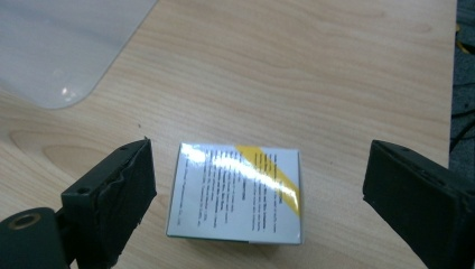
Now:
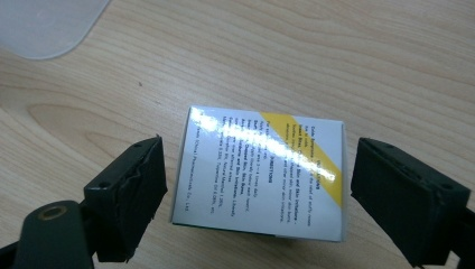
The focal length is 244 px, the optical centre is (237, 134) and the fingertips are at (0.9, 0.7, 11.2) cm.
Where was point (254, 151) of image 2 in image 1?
[230, 176]
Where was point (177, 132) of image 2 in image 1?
[170, 165]
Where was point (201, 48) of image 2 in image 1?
[189, 95]
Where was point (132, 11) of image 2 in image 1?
[133, 67]
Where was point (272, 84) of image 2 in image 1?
[249, 122]
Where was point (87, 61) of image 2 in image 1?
[95, 108]
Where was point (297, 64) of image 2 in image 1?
[269, 104]
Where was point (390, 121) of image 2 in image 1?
[348, 148]
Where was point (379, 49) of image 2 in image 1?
[335, 90]
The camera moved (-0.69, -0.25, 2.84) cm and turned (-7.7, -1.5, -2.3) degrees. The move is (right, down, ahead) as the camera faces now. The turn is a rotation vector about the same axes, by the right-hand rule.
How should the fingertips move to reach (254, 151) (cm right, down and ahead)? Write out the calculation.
In image 1: (230, 176)
Lens distortion: small
Corrected for the turn = (230, 176) rotated by (7.7, 1.5, 2.3) degrees = (235, 143)
Shift in x = 235 − 254 = -19 px
Pixels from centre = 235 − 237 = -2 px
Depth = (focal length × move right − pixels from centre × move ahead) ÷ shift = (244 × (-0.69) − (-2) × 2.84) ÷ (-19) = (-168.36 − (-5.68)) ÷ (-19) = -162.68 ÷ (-19) = 8.6 cm
Right of the camera = (x − centre x) × depth ÷ focal length = (254 − 237) × 8.6 ÷ 244 = 0.6 cm
Down from the camera = (y − centre y) × depth ÷ focal length = (151 − 134) × 8.6 ÷ 244 = 0.6 cm
Offset = (right, down, depth) − fingertips = (0.6, 0.6, 8.6) − (0.9, 0.7, 11.2) = (-0.3, -0.1, -2.6) cm
Between the fingers? maybe
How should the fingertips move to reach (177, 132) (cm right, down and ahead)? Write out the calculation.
In image 1: (170, 165)
Lens distortion: small
Corrected for the turn = (170, 165) rotated by (7.7, 1.5, 2.3) degrees = (177, 129)
Shift in y = 129 − 132 = -3 px, too small to triangulate
Estimated depth ≈ 13.9 cm
Right of the camera = (x − centre x) × depth ÷ focal length = (177 − 237) × 13.9 ÷ 244 = -3.4 cm
Down from the camera = (y − centre y) × depth ÷ focal length = (132 − 134) × 13.9 ÷ 244 = -0.1 cm
Offset = (right, down, depth) − fingertips = (-3.4, -0.1, 13.9) − (0.9, 0.7, 11.2) = (-4.3, -0.8, 2.7) cm
Between the fingers? no
